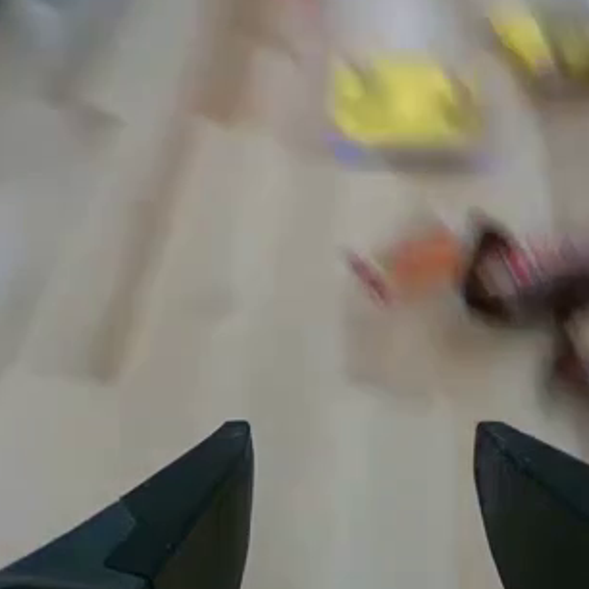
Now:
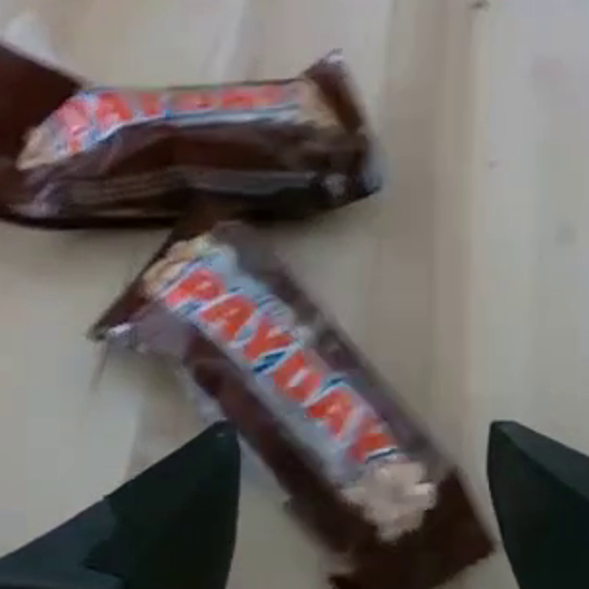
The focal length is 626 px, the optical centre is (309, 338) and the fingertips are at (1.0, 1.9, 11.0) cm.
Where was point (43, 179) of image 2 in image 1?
[506, 293]
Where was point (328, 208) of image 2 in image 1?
out of view
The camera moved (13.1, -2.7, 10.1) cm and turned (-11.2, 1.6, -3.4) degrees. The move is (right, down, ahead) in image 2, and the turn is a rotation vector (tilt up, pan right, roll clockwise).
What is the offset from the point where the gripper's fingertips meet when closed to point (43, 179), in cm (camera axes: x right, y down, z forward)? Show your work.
In image 1: (506, 293)
Lens distortion: small
Corrected for the turn = (506, 293) rotated by (11.2, -1.6, 3.4) degrees = (499, 179)
Shift in x = 499 - 43 = 456 px
Pixels from centre = 499 - 309 = 190 px
Depth = (focal length * move right - pixels from centre * move ahead) / shift = (626 * 13.1 - 190 * 10.1) / 456 = (8200.6 - 1919) / 456 = 6281.6 / 456 = 13.8 cm
Right of the camera = (x - centre x) * depth / focal length = (43 - 309) * 13.8 / 626 = -5.9 cm
Down from the camera = (y - centre y) * depth / focal length = (179 - 338) * 13.8 / 626 = -3.5 cm
From the fingertips = (right, down, depth) - fingertips = (-5.9, -3.5, 13.8) - (1.0, 1.9, 11.0) = (-6.9, -5.4, 2.8) cm
Between the fingers? no
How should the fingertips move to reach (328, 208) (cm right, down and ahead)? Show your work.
In image 1: out of view, so can't triangulate
Estimated depth ~ 15.2 cm
Right of the camera = (x - centre x) * depth / focal length = (328 - 309) * 15.2 / 626 = 0.5 cm
Down from the camera = (y - centre y) * depth / focal length = (208 - 338) * 15.2 / 626 = -3.2 cm
From the fingertips = (right, down, depth) - fingertips = (0.5, -3.2, 15.2) - (1.0, 1.9, 11.0) = (-0.5, -5.1, 4.2) cm
Between the fingers? no
